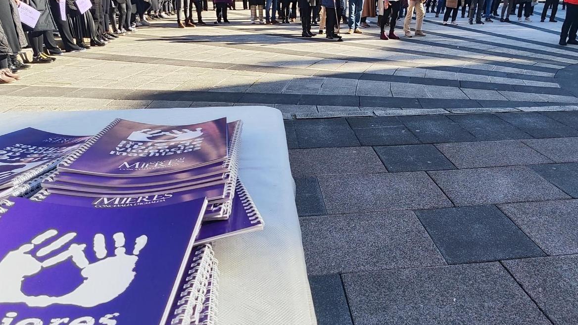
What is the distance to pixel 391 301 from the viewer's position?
1989mm

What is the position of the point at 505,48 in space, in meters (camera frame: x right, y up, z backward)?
(4.77, 2.52, -9.19)

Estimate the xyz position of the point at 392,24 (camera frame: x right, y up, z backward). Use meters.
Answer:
(2.49, 3.31, -10.22)

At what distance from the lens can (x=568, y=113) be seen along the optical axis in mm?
4722

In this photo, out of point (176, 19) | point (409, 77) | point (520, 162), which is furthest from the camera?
point (176, 19)

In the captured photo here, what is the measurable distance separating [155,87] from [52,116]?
13.7ft

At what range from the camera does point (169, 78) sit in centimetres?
649

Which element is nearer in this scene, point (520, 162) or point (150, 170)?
point (150, 170)

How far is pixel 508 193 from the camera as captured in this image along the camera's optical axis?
2.92 metres

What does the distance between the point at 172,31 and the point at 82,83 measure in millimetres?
6065

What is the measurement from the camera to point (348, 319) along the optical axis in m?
1.91

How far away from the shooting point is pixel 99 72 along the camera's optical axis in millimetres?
6967

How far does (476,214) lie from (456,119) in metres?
2.12

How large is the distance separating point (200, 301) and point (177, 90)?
5.30 metres

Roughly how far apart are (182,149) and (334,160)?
7.75 feet

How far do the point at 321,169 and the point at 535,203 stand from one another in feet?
5.04

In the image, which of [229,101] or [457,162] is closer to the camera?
[457,162]

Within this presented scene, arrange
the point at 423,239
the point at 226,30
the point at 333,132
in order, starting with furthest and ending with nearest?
the point at 226,30
the point at 333,132
the point at 423,239

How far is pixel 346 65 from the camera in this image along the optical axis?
7.45 meters

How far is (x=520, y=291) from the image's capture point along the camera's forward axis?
6.56 feet

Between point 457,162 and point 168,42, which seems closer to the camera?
point 457,162

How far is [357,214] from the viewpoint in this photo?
9.03ft

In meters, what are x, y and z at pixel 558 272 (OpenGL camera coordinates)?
(1.36, -0.55, -2.11)
